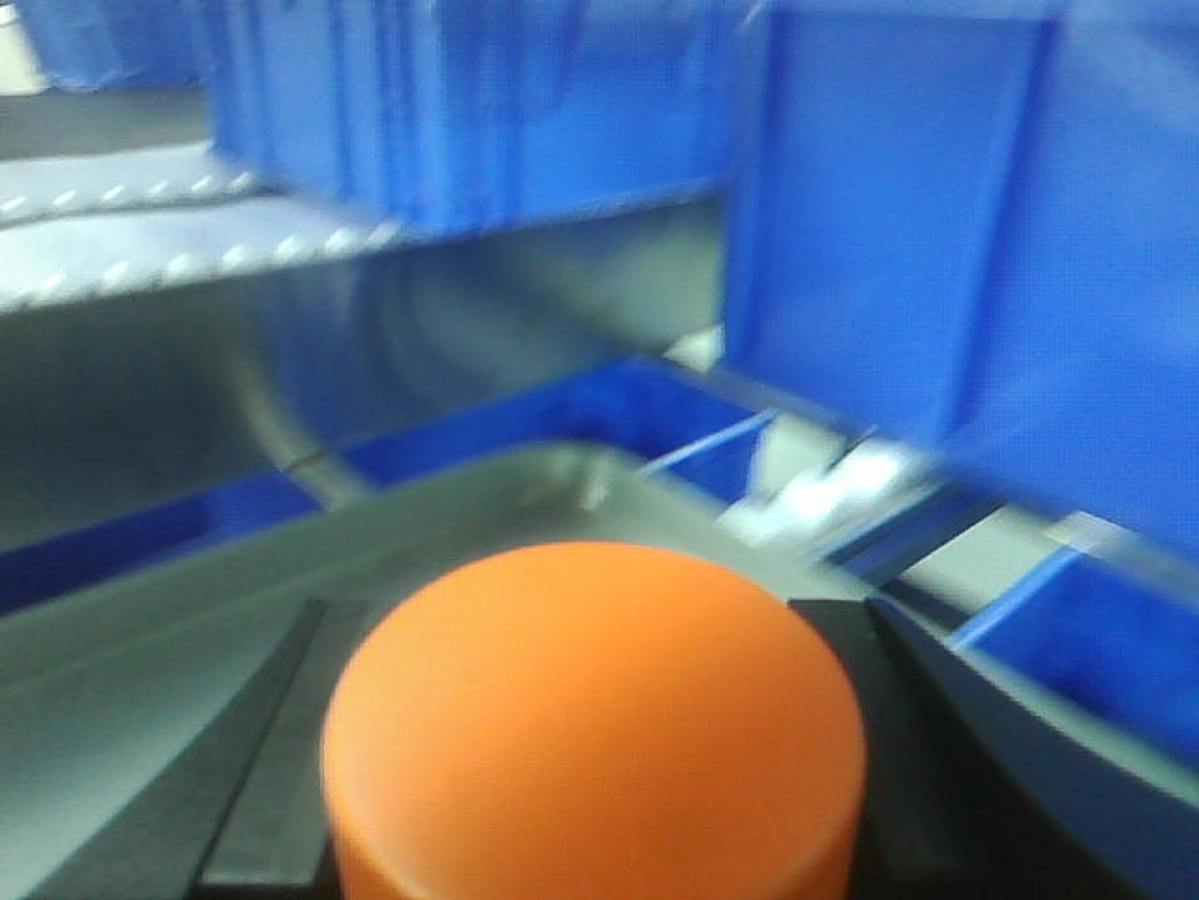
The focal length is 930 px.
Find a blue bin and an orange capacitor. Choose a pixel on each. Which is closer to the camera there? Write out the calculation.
Blue bin: pixel (94, 45), depth ≈ 98.8 cm
Orange capacitor: pixel (581, 720), depth ≈ 7.5 cm
Depths: 7.5 < 98.8
Answer: orange capacitor
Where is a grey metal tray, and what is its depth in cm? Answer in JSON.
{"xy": [118, 670], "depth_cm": 24.9}
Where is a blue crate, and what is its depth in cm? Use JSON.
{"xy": [443, 113], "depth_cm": 57.8}
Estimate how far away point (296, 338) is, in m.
0.405
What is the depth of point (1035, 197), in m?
0.311
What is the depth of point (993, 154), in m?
0.315
